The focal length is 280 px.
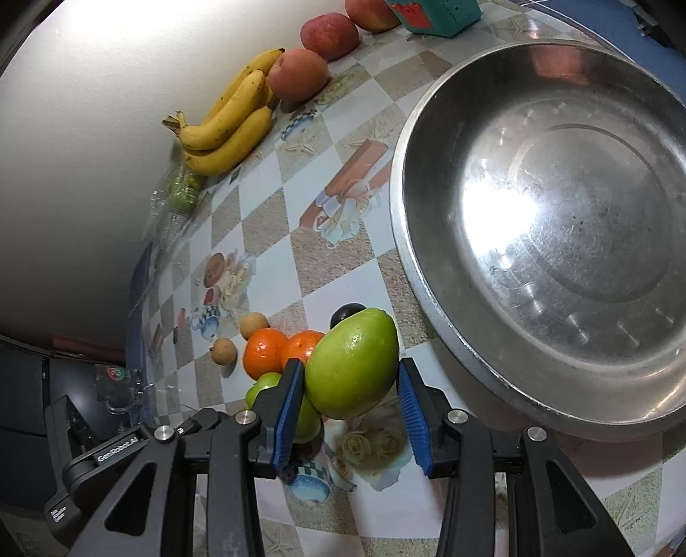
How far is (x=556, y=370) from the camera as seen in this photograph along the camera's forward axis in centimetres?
9.3

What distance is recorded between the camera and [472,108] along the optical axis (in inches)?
5.59

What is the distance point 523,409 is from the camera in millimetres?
81

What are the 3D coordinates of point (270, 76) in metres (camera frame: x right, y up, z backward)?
(-0.087, 0.243, -0.256)

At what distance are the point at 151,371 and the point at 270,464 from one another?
1.632 feet

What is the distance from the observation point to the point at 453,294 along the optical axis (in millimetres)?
120

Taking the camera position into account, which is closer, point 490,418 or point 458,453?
point 458,453

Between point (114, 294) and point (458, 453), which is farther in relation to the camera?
point (114, 294)

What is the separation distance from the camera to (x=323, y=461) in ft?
0.526

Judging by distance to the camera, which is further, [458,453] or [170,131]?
[170,131]

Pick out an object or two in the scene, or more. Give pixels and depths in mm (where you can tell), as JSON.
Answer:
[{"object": "big steel bowl", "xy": [442, 301], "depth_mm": 115}, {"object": "green apple", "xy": [264, 385]}, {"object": "large green mango", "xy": [353, 363], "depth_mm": 106}, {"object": "dark plum", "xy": [346, 312]}]

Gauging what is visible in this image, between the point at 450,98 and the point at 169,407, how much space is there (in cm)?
50.0

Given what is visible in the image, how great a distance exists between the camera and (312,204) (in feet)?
0.736

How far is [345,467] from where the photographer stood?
0.493 ft

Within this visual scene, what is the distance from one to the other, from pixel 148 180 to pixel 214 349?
18.60 inches

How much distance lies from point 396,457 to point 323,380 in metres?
0.078

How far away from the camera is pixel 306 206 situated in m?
0.229

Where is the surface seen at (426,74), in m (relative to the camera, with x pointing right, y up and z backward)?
(0.072, 0.181, -0.186)
